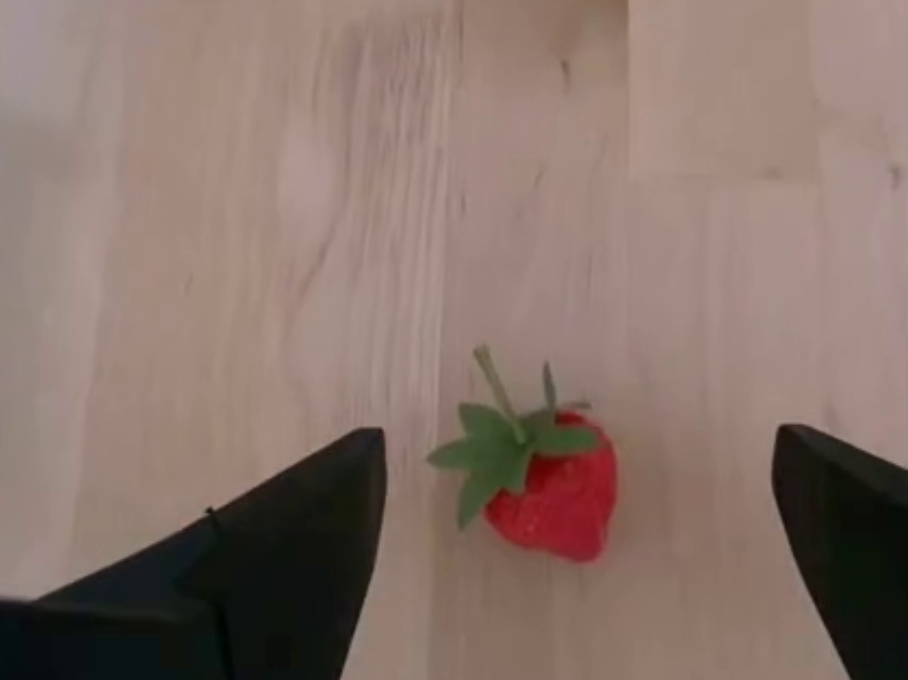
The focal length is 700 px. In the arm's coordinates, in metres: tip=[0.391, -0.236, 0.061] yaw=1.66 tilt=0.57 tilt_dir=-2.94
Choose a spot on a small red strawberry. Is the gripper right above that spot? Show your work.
Small red strawberry: at (551, 490)
Where the gripper would land: (574, 459)
Error right in the image ~ -0.005 m
Error up in the image ~ -0.006 m
Image right, in the arm's axes = (cos(yaw), sin(yaw)) = (cos(1.66), sin(1.66)) = (-0.089, 0.996)
Image up, in the arm's axes = (-sin(yaw), cos(yaw)) = (-0.996, -0.089)
Move = error right * image right + error up * image up = -0.005 * (-0.089, 0.996) + (-0.006) * (-0.996, -0.089) = (0.006, -0.004) m
Target = tip + move = (0.391, -0.236) + (0.006, -0.004) = (0.397, -0.240) m
Length of the move = sqrt(0.006**2 + (-0.004)**2) = 0.007 m
Lined up (within 0.02 m)? 0.007 < 0.02, so yes
